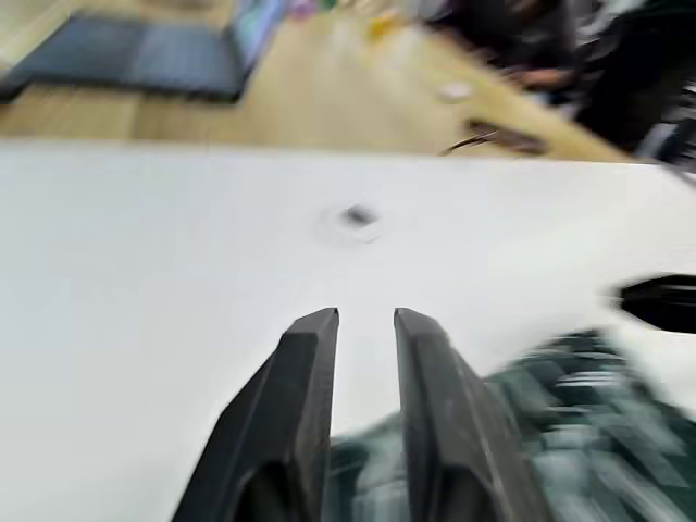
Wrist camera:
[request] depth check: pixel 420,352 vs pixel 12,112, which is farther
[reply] pixel 12,112
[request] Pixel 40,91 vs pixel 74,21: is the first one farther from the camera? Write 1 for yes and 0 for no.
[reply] 0
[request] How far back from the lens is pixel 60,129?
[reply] 298 mm
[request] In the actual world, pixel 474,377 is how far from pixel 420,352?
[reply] 12 mm
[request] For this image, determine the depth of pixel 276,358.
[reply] 70 mm
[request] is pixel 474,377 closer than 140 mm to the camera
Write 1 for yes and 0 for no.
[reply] 1
